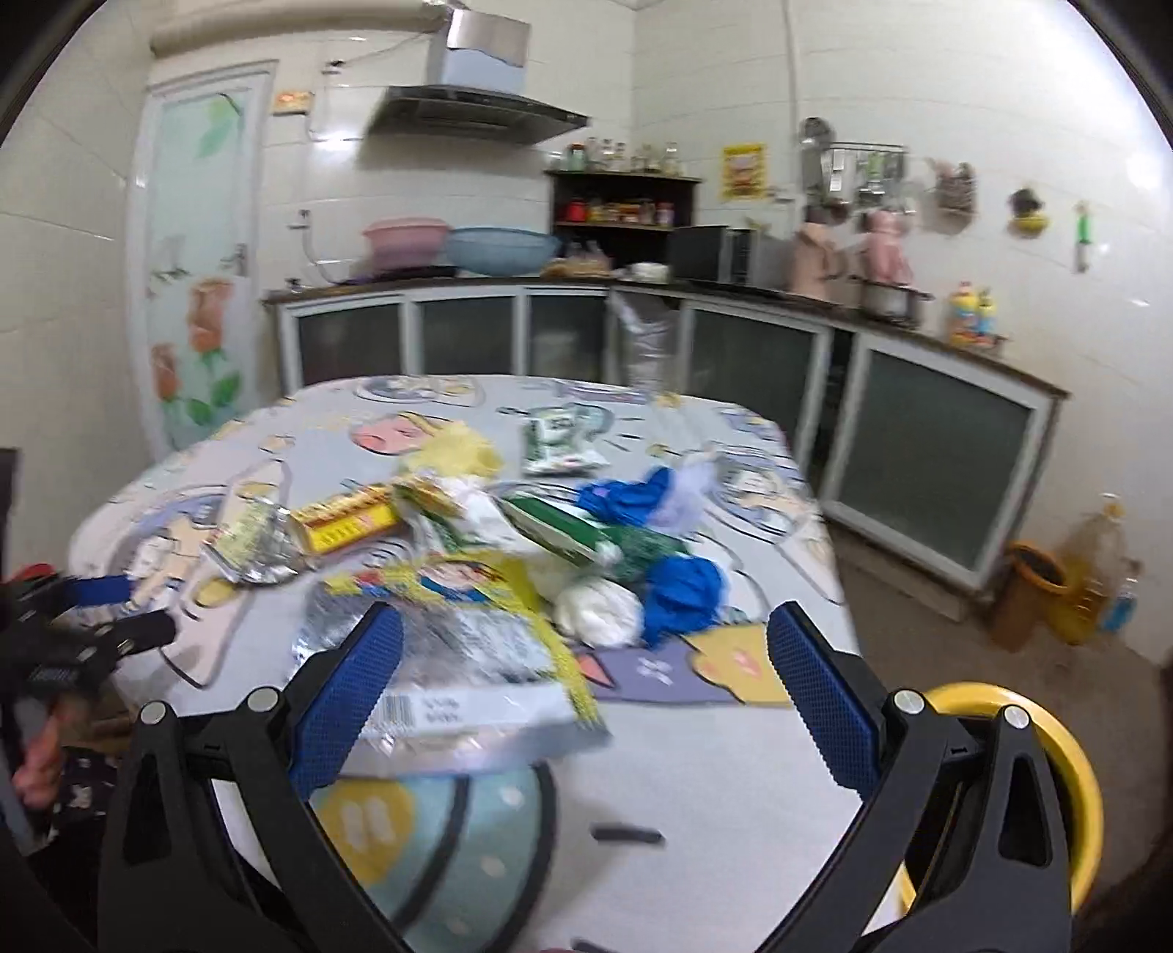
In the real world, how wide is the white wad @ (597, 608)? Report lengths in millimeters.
57 mm
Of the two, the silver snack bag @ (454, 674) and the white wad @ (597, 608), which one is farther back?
The white wad
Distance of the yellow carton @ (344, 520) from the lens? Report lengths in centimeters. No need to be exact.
31 cm
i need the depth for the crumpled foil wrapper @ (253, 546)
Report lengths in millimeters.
259 mm
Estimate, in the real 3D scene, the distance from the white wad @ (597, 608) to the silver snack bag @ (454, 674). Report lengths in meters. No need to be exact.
0.10 m
